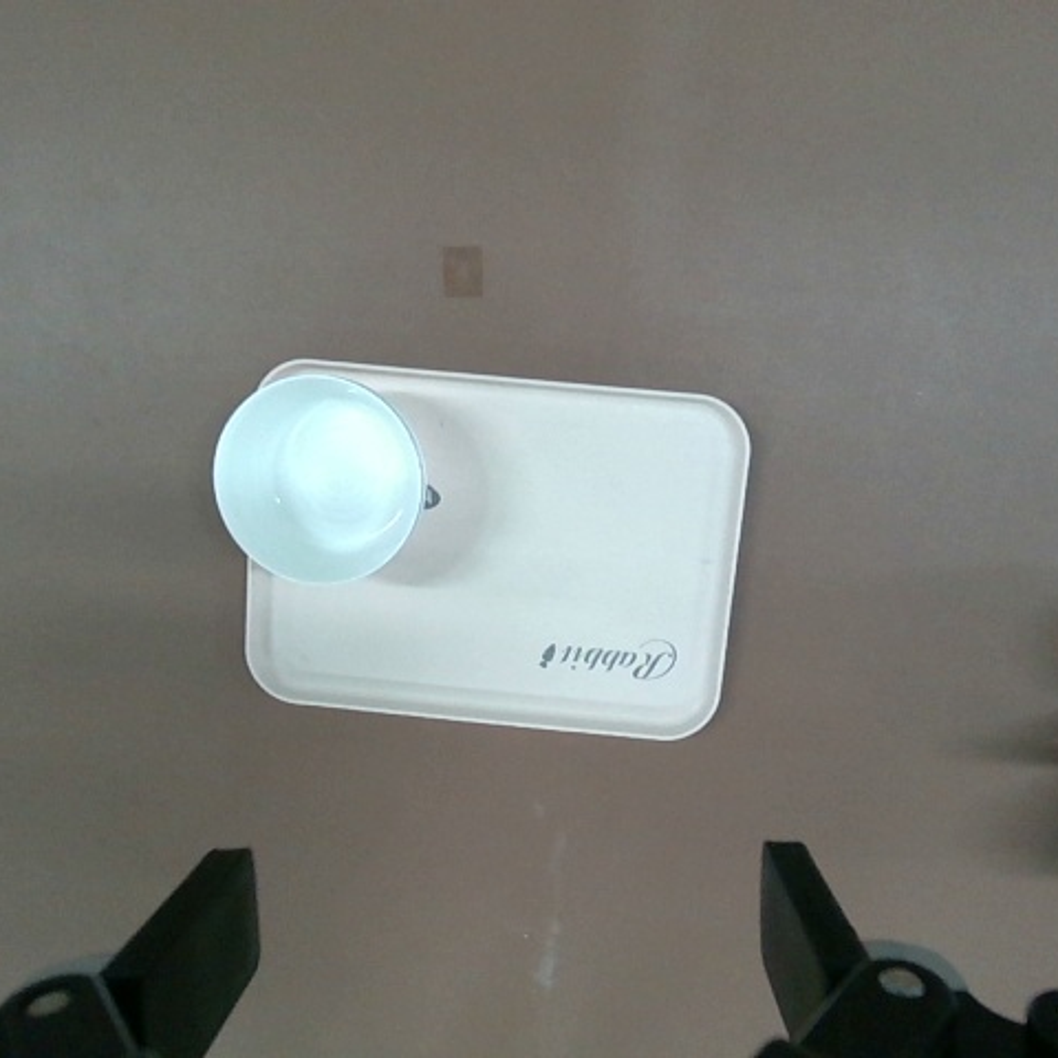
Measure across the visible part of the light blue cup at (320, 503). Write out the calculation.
Real span ≈ 12.0 cm
Opposite edges: (320, 375), (320, 583)
Span in pixels = 583 - 375 = 208 px
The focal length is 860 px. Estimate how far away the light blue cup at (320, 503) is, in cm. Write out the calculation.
Depth = focal length · real span / span in pixels = 860 · 12.0 / 208 = 49.6 cm
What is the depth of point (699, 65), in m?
0.494
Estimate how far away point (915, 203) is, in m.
0.503
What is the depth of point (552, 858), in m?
0.576
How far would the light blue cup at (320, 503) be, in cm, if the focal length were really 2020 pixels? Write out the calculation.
Depth = focal length · real span / span in pixels = 2020 · 12.0 / 208 = 116.5 cm
